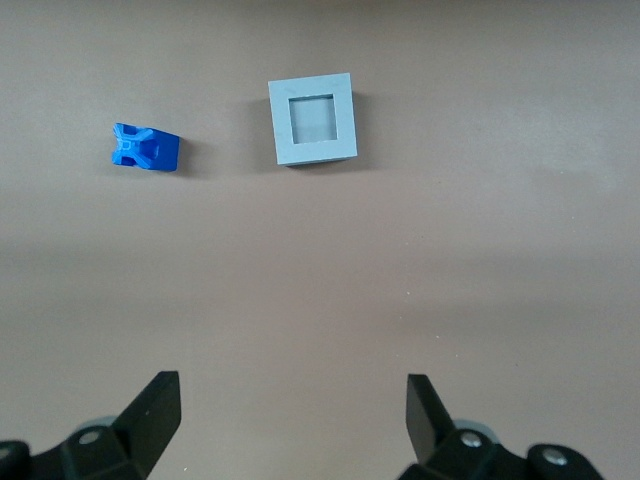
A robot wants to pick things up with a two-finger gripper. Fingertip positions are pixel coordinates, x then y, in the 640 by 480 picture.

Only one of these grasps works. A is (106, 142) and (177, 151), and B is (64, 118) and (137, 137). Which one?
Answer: A

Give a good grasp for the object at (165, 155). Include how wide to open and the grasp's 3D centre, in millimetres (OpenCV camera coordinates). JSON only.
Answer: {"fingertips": [[106, 141], [178, 158]], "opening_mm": 87, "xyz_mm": [-213, -106, 449]}

